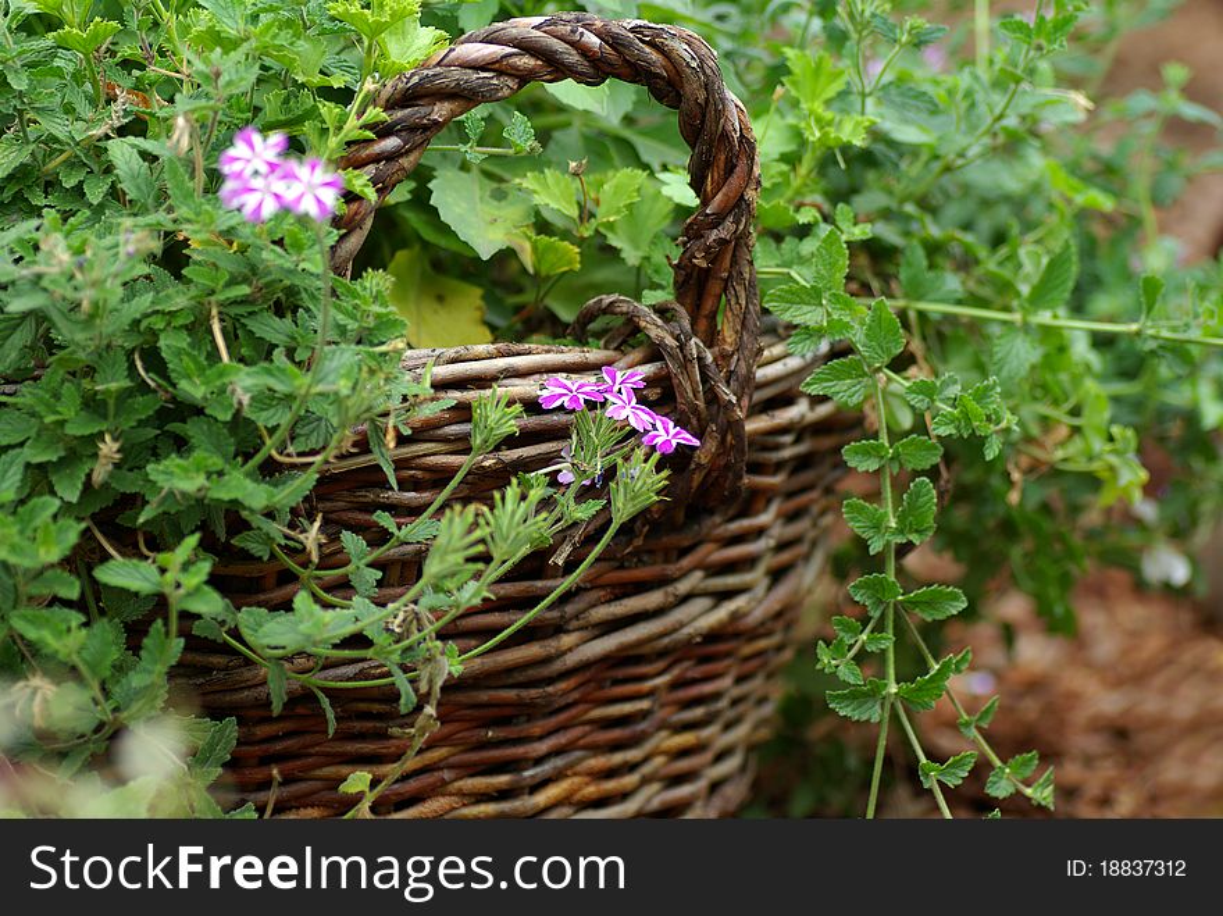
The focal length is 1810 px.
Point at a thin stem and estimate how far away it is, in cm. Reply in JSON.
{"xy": [887, 612], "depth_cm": 61.1}
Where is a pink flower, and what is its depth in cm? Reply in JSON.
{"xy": [307, 188], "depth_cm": 48.2}
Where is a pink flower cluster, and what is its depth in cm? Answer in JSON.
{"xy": [617, 407], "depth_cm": 54.9}
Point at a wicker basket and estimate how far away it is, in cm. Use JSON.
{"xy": [659, 587], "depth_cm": 63.1}
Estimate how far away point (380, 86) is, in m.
0.552
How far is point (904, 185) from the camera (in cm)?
74.8
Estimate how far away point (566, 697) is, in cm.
61.5
